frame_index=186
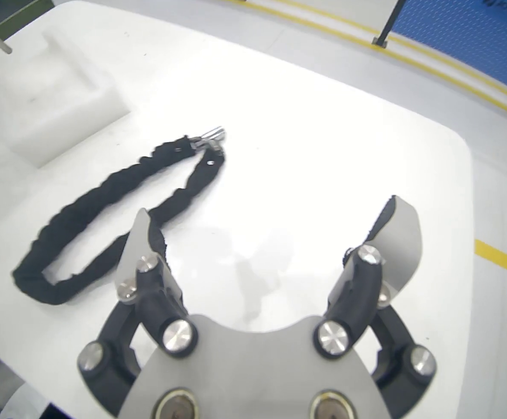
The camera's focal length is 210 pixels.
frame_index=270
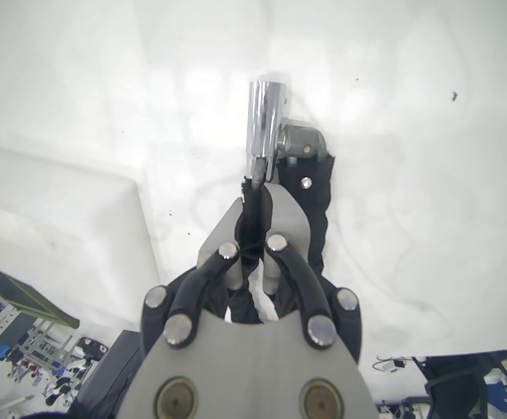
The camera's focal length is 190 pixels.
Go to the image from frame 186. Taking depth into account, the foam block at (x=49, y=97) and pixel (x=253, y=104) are 13.0 inches apart.
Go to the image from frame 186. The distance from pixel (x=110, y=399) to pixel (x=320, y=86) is 18.0 inches.
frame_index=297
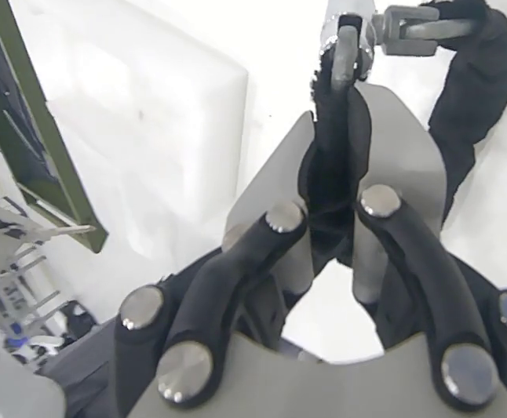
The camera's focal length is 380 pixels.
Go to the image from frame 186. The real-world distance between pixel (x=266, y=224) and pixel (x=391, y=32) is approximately 99.9 inches.
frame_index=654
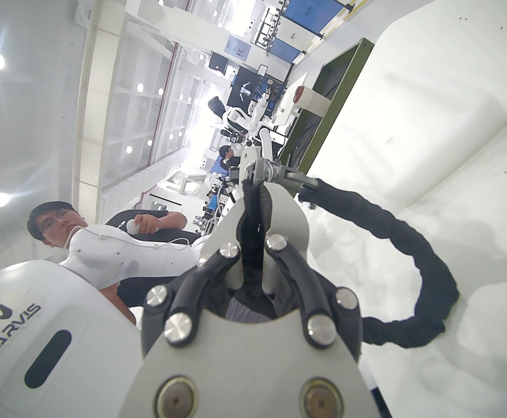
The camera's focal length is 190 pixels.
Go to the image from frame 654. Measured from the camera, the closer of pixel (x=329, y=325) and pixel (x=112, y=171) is pixel (x=329, y=325).
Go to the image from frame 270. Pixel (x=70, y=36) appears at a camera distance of 3.8 inches.
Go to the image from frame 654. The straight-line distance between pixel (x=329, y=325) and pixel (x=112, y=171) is 240.0 inches.
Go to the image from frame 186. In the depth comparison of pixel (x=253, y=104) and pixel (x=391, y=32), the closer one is pixel (x=253, y=104).
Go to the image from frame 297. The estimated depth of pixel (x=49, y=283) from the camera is 195.9 inches.
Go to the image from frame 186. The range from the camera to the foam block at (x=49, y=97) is 11.9 inches.
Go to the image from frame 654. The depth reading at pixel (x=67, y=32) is 101.7 inches.
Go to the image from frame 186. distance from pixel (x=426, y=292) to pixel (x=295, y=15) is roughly 100.8 inches
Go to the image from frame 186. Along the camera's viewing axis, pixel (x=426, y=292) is 9.8 inches out.
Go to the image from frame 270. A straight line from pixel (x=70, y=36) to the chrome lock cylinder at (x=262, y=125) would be 5.0 inches long.
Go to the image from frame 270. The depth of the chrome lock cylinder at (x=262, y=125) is 3.6 inches.
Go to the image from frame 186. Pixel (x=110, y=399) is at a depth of 2.3 inches.
